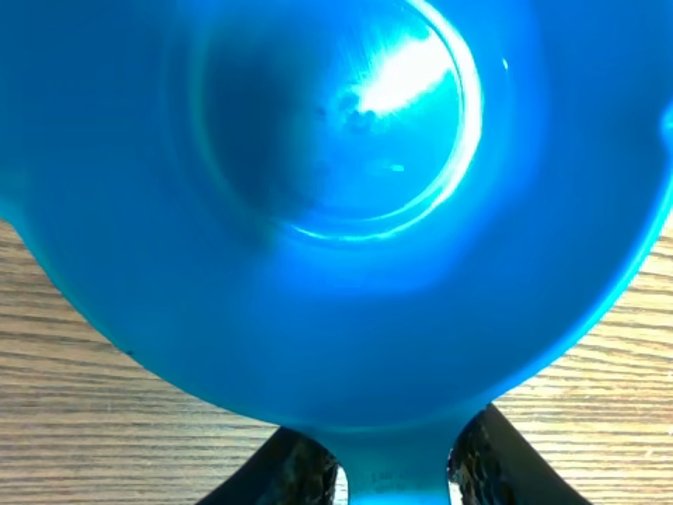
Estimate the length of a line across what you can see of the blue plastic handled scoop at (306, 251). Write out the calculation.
Physical size ≈ 8.7 cm
Edges: (32, 251), (647, 251)
Apparent size = 647 − 32 = 615 px
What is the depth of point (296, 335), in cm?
8.5
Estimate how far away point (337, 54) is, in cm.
9.3
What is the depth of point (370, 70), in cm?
9.5
